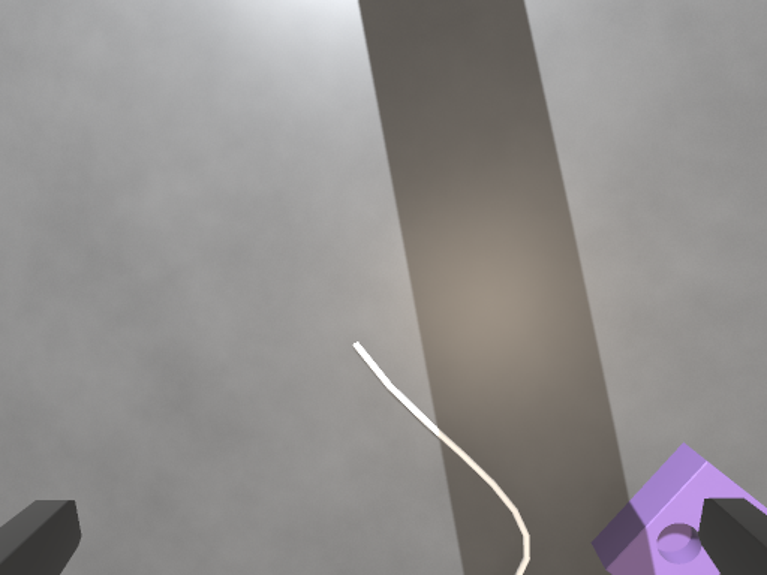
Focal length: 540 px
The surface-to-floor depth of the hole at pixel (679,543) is 0.010 meters.
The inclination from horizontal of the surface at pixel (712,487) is 0 degrees.
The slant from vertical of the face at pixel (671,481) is 0 degrees.
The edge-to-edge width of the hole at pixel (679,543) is 0.020 meters.
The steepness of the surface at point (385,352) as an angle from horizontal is 0 degrees.
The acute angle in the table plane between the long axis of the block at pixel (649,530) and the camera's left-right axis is 52 degrees.
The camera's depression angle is 83 degrees.
